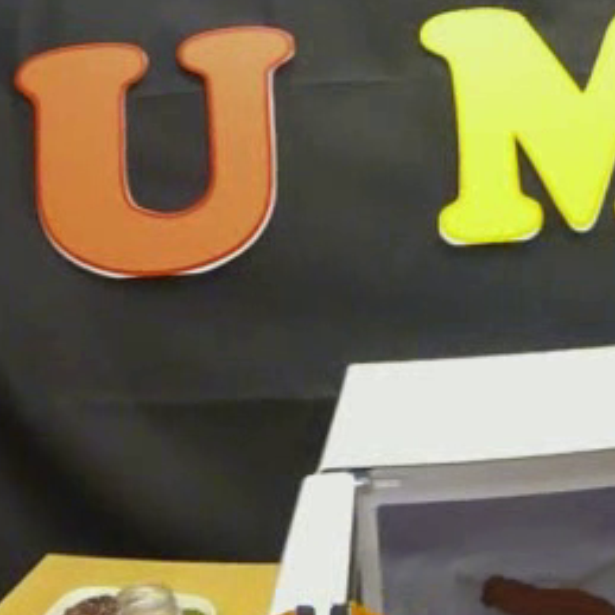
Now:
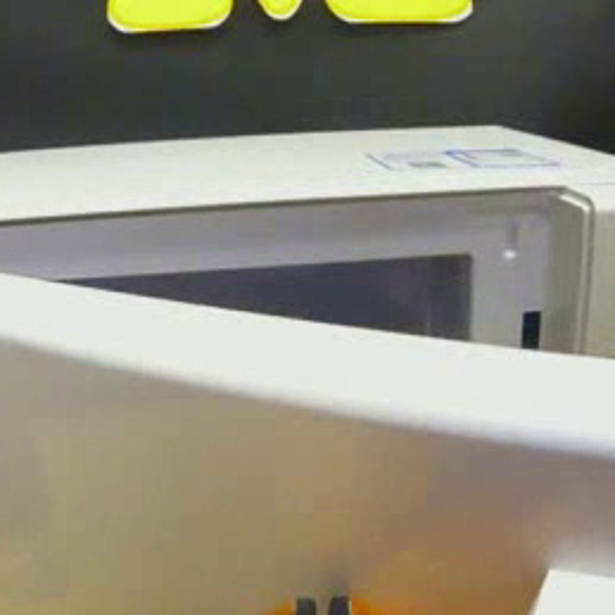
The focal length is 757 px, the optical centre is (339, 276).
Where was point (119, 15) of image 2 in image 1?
[449, 229]
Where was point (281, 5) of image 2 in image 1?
[582, 218]
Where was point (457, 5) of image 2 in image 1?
out of view
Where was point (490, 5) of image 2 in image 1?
out of view
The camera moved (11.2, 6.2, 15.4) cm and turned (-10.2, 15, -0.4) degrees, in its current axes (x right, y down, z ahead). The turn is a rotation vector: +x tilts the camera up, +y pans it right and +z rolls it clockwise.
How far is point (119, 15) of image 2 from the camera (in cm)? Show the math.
In image 1: (449, 229)
Lens distortion: too large to triangulate
Depth ~ 63.0 cm
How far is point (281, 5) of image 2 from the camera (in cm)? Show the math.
In image 1: (582, 218)
Lens distortion: too large to triangulate
Depth ~ 66.6 cm
